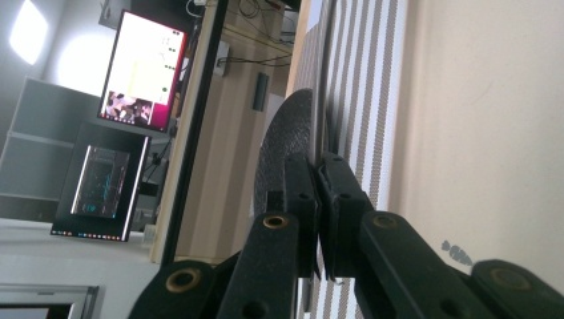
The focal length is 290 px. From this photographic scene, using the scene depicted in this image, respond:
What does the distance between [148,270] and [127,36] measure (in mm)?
1211

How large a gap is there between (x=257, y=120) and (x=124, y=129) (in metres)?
0.75

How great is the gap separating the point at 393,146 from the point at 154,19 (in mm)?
1743

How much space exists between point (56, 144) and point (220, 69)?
1108mm

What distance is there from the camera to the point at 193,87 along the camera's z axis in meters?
1.24

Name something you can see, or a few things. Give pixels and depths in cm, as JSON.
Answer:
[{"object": "striped mat", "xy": [362, 87], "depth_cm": 29.4}, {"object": "dark plate", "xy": [283, 140], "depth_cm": 41.9}, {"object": "beige tray", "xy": [494, 133], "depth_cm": 16.4}, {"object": "lit monitor", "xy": [142, 69], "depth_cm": 158.1}]

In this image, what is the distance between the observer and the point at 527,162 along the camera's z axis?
0.15m

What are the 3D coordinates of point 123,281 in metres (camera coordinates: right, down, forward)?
(-0.652, 0.505, 1.175)

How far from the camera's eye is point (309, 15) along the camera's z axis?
1.541ft

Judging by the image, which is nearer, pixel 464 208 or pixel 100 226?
pixel 464 208

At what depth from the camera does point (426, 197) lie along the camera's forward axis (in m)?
0.20

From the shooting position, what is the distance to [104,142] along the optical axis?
155.7 cm

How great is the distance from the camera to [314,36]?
1.412 feet

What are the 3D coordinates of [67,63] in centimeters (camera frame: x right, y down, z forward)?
(-235.9, -105.0, 314.0)

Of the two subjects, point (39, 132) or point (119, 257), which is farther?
point (39, 132)

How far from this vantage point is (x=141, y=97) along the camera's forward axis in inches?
62.53

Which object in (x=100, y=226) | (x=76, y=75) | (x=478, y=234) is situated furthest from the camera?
(x=76, y=75)

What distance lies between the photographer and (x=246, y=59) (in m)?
1.50
